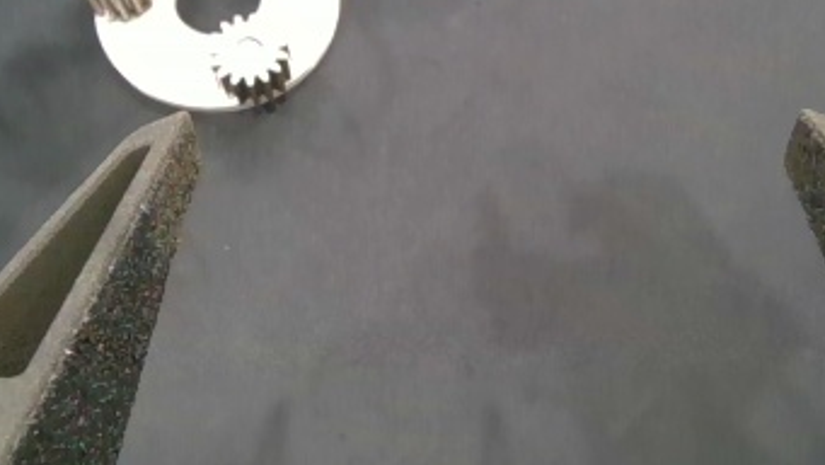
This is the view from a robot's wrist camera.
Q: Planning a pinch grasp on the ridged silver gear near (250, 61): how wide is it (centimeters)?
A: 4.0
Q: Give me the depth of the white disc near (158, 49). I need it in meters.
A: 0.439
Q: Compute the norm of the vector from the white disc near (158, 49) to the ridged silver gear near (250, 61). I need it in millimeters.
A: 67
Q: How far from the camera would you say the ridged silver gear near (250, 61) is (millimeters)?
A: 409
